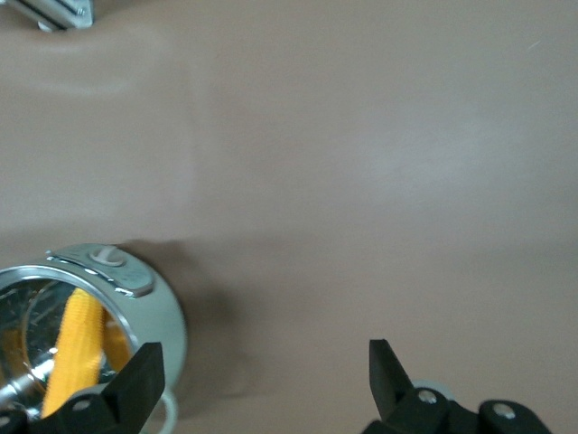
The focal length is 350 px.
Q1. distance from camera to pixel (222, 26), in centimeters? Digits only.
A1. 46.2

Q2. Which has the larger depth value, pixel (421, 392) or pixel (173, 171)?
A2. pixel (173, 171)

Q3. Camera-to-pixel (4, 231) range, in centimeters? Digits only.
A3. 50.8

Q4. Find the depth of pixel (277, 260). Use centimeters. Digits only.
A4. 47.3

Q5. How far does pixel (220, 67) lie from the point of view of this shot, in centimeters? Digits only.
A5. 46.5

Q6. what is distance between pixel (298, 248) and pixel (4, 231)
Use centimeters. Digits only.
A6. 43.2

